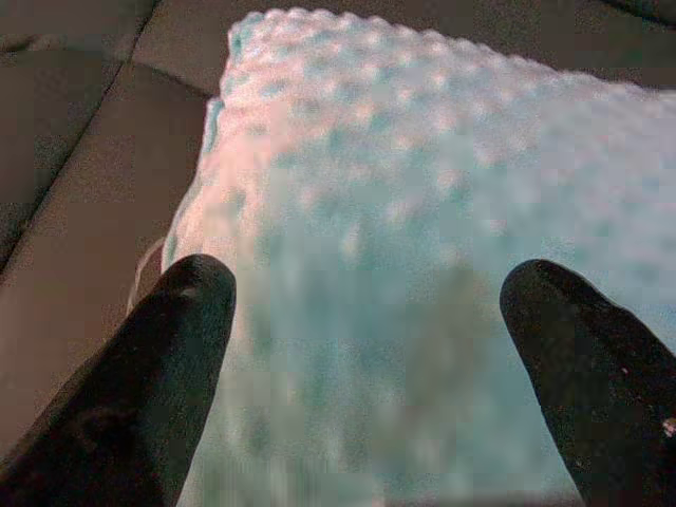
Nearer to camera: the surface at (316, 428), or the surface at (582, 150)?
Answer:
the surface at (316, 428)
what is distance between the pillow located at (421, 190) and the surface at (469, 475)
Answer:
8.7cm
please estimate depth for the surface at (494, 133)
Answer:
16.6cm
